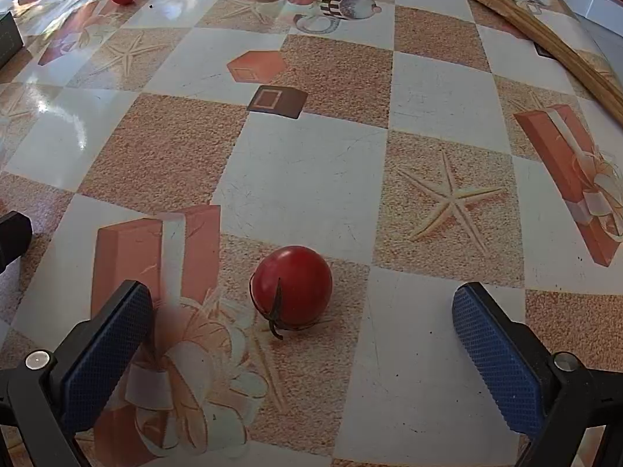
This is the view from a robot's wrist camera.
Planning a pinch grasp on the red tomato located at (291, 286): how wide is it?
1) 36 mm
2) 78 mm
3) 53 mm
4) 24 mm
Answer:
4
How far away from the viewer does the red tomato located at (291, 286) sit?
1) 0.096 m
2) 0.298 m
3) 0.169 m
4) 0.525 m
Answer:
1
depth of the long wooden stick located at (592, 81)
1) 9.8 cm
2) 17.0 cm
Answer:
2
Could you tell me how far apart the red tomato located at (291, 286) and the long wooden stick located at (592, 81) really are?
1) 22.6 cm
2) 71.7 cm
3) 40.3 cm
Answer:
1
